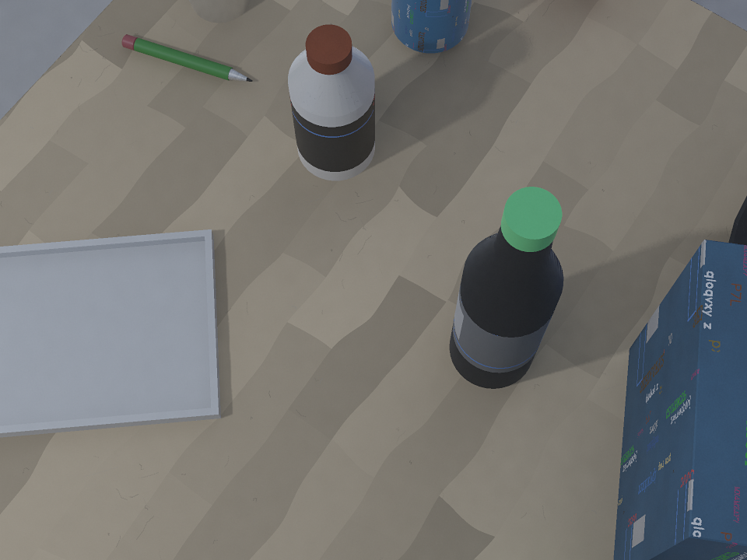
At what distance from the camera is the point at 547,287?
64.6 cm

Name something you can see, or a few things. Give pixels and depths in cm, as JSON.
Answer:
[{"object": "bottle", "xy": [333, 105], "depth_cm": 75.2}]

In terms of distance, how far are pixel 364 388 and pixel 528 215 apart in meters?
0.249

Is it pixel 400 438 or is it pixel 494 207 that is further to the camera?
pixel 494 207

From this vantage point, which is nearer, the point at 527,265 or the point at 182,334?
the point at 527,265

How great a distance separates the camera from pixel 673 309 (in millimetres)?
669

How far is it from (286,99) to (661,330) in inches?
13.68

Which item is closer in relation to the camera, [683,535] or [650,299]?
[683,535]

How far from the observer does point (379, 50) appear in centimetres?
88.9

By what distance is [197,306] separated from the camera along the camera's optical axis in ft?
2.655

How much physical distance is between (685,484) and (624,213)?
0.990ft

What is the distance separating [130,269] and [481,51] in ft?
1.051

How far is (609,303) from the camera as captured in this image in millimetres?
812

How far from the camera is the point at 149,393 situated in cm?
78.6

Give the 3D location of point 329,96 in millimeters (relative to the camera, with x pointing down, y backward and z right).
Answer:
(-122, -748, -29)

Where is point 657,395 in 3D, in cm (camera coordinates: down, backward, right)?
(6.9, -67.9, 17.1)

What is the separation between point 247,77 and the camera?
2.865ft

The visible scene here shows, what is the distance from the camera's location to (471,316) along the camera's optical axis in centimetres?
68.3
